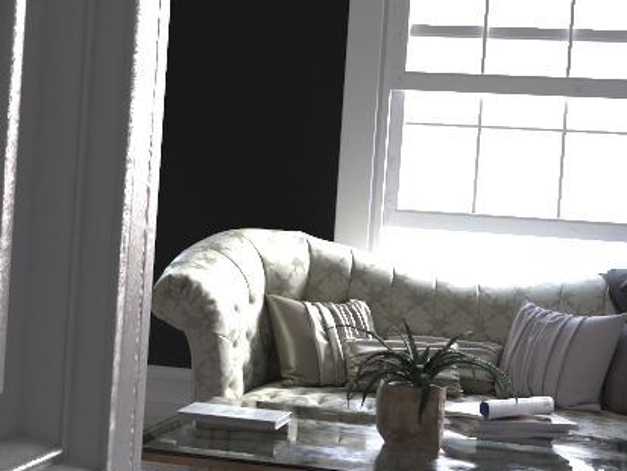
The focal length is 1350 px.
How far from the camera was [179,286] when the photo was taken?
5.69 meters

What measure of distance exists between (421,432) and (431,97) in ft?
11.6

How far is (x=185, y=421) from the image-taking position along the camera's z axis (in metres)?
4.14

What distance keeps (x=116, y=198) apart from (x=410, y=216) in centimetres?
626

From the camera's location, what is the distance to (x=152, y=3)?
948mm

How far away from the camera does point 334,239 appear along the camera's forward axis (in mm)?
7120

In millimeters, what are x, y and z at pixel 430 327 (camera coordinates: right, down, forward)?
(551, 436, 6442)

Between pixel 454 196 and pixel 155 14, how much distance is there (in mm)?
6217

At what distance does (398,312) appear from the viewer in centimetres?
648

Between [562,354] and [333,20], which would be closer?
[562,354]

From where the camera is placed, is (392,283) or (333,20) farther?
(333,20)

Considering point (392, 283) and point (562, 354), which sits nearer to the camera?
point (562, 354)

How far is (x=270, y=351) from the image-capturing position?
6.33 meters

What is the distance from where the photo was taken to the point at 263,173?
24.1 ft

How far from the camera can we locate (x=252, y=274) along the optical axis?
20.3 ft

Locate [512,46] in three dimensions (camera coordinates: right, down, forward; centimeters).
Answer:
(102, -97, 700)

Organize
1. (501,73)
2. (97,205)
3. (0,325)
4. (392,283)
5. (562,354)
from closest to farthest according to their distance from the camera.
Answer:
1. (0,325)
2. (97,205)
3. (562,354)
4. (392,283)
5. (501,73)

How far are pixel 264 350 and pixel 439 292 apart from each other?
2.98 feet

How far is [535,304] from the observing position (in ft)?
21.1

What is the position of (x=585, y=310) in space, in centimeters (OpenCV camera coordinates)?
(125, 35, 634)

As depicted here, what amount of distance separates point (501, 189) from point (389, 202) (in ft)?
1.92

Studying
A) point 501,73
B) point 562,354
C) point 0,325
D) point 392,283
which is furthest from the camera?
point 501,73

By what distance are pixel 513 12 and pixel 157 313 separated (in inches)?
102
